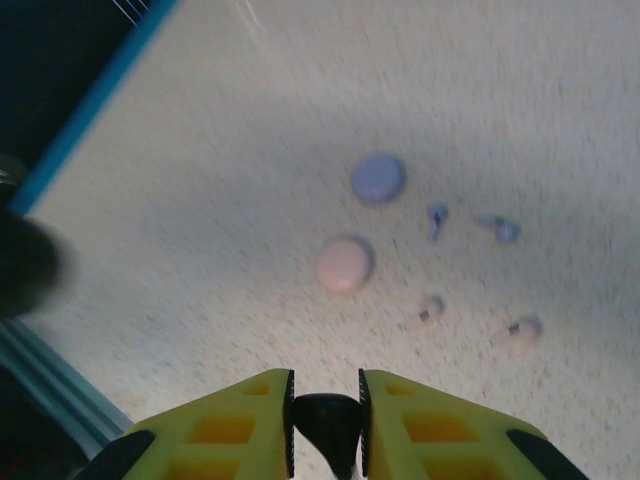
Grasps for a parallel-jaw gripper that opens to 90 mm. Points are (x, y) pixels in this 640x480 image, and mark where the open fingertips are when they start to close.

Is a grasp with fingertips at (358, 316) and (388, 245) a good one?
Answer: No

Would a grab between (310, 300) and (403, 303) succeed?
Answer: No

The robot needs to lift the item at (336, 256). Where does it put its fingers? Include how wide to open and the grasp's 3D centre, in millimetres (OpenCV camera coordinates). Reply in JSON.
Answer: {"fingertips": [[317, 294], [375, 242]], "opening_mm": 69, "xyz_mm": [22, 22, 348]}

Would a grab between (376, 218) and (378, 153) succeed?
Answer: Yes

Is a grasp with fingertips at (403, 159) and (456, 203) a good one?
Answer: No

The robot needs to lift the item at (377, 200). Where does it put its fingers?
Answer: [[345, 199], [413, 168]]

